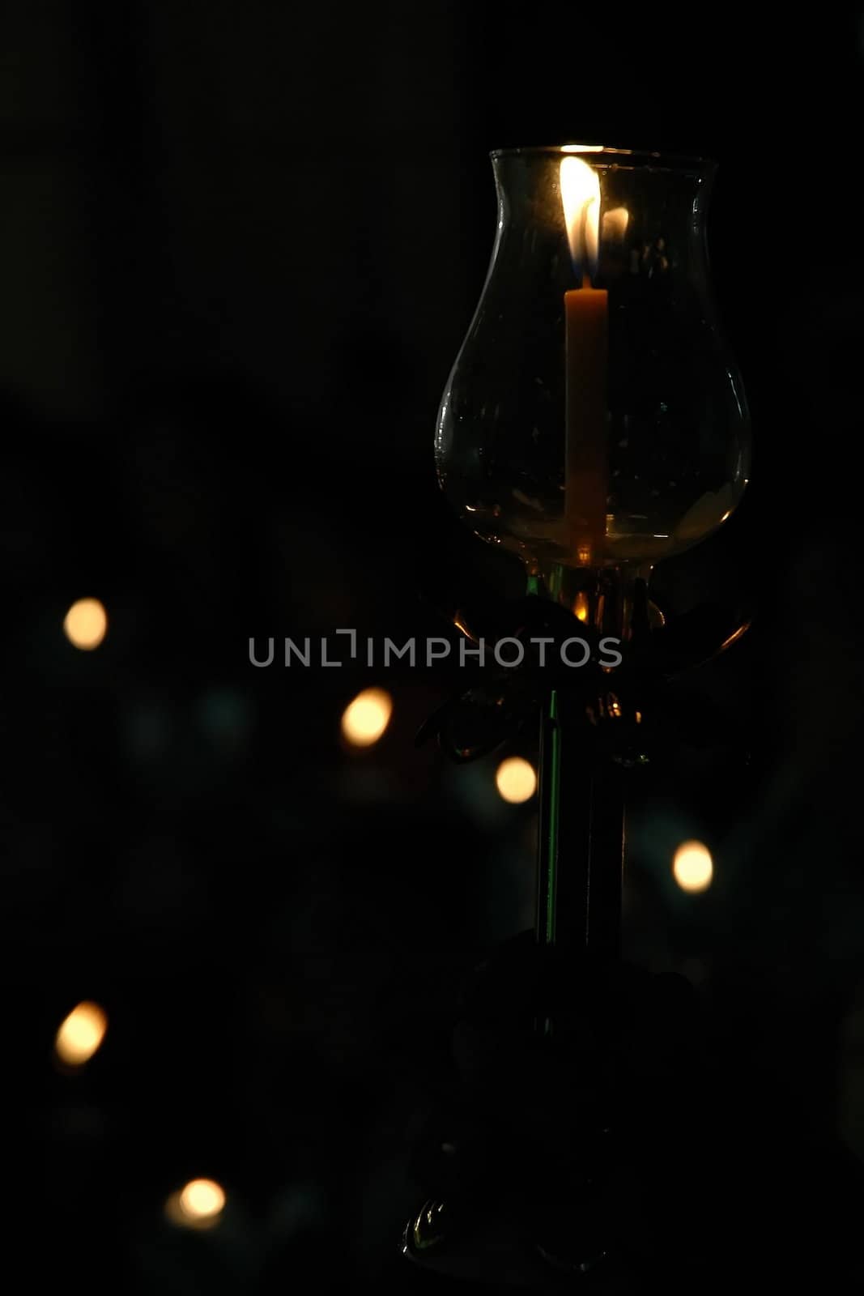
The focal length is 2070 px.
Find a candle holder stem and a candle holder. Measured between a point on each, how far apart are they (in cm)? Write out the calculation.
Candle holder stem: at (578, 833), depth ≈ 68.0 cm
Candle holder: at (591, 526), depth ≈ 65.6 cm
Gap in the image plane ≈ 9.9 cm
Depth gap = 68.0 - 65.6 = 2.4 cm
Distance = √(gap in the image plane² + depth gap²) = √(9.9² + 2.4²) = 10.2 cm
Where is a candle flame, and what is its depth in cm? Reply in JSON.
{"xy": [580, 213], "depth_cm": 64.4}
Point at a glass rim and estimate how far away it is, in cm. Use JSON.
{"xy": [609, 155], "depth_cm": 64.2}
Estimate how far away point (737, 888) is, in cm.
88.8
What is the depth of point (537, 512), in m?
0.68
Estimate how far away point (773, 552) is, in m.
0.90
